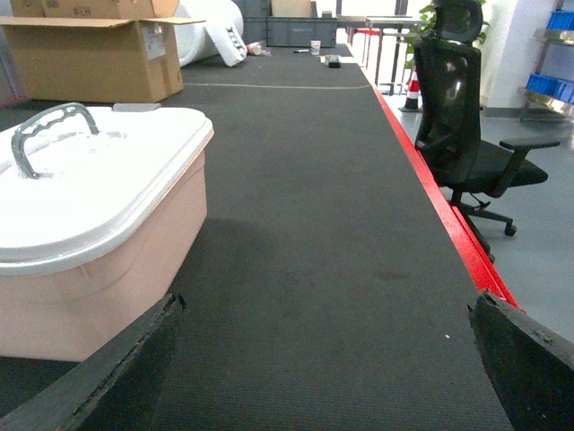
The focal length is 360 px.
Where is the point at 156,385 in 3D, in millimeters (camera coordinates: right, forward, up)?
(-33, 88, -40)

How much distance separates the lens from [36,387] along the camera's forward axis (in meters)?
0.321

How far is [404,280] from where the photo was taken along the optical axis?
0.443 metres

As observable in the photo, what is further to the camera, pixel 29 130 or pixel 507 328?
pixel 29 130

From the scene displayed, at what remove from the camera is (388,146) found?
0.865 meters

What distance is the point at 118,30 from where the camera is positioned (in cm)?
106.6

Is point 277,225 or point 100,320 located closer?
point 100,320

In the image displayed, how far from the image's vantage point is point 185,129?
16.69 inches

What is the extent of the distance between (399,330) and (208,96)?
116.5 cm

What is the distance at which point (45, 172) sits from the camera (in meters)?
0.323

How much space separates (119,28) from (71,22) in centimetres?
12.5

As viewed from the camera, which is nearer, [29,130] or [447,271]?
[29,130]

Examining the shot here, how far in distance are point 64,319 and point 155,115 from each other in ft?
0.946

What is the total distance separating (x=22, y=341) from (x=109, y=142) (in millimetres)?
208

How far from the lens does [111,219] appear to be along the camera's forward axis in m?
0.258

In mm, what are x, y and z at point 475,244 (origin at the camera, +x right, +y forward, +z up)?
(262, 511, -30)

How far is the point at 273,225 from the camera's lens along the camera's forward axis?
0.552 m

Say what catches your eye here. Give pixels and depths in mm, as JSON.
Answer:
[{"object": "box", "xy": [99, 268], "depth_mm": 264}, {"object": "black office chair", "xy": [465, 117], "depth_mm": 1475}]
